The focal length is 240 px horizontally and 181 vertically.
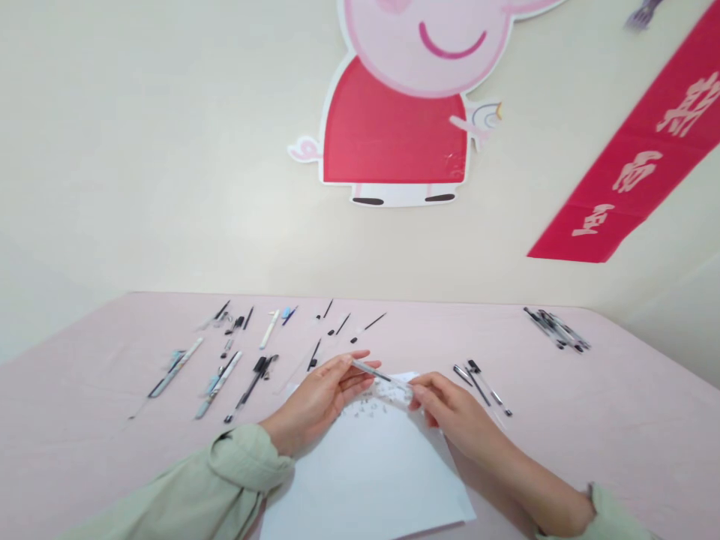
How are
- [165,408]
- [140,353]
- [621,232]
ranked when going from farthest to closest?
[621,232], [140,353], [165,408]

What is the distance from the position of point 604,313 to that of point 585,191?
516 mm

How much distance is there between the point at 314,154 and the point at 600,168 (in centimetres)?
50.1

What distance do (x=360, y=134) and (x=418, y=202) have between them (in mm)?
162

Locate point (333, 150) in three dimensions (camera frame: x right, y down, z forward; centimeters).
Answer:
(-3.8, -24.1, 36.7)

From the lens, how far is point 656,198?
1.402 feet

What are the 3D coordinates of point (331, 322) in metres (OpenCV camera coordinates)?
(-0.059, 0.149, 0.503)

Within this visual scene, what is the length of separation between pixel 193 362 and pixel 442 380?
387mm

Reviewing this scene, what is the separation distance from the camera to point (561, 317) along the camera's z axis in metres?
0.577

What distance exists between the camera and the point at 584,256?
52.0 centimetres

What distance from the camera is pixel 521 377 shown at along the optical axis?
1.280ft

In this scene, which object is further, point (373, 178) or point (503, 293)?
point (503, 293)

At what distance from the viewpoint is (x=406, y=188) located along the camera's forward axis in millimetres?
405

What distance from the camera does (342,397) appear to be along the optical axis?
0.332 meters

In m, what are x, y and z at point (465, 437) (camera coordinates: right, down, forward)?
(0.116, 0.244, 0.244)

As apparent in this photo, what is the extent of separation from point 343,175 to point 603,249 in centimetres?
63.3

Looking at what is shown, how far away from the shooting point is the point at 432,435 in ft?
0.971

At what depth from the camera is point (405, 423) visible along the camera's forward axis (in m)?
0.315

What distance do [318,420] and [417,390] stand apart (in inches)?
5.05

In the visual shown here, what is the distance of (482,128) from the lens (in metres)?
0.347

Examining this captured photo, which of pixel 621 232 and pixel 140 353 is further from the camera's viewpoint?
pixel 621 232

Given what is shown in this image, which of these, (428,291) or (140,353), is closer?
(140,353)

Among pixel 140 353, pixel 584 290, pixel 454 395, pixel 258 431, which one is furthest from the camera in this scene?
pixel 584 290
